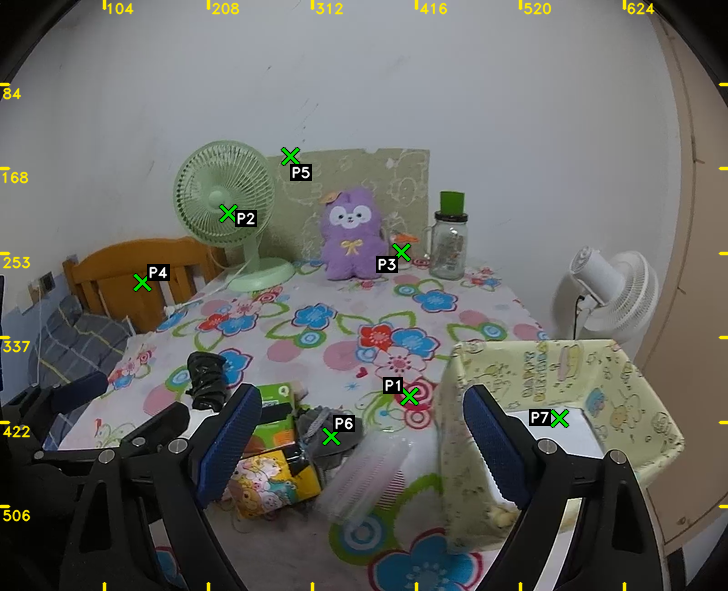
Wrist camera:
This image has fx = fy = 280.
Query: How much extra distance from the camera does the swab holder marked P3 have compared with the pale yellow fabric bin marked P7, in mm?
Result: ~396 millimeters
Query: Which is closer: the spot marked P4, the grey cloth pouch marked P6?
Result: the grey cloth pouch marked P6
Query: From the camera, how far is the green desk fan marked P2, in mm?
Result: ~463 millimeters
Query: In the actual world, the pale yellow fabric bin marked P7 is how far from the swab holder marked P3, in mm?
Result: ~488 millimeters
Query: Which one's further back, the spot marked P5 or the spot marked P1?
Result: the spot marked P5
